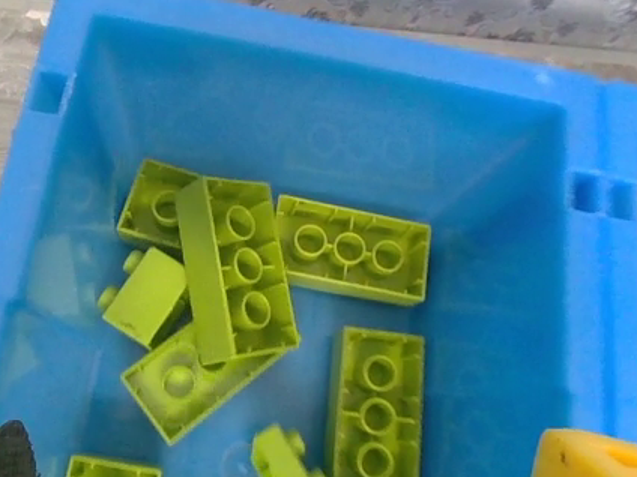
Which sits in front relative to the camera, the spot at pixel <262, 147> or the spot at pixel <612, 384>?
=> The spot at pixel <612, 384>
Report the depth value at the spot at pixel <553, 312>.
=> Roughly 15.8 centimeters
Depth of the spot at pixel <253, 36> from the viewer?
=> Roughly 15.5 centimeters
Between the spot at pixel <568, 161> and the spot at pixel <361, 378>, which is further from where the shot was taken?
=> The spot at pixel <361, 378>
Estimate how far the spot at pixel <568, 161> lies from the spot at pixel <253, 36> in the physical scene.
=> Roughly 9.1 centimeters
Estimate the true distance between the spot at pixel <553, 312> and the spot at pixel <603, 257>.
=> Roughly 1.9 centimeters
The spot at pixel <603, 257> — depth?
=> Roughly 15.7 centimeters
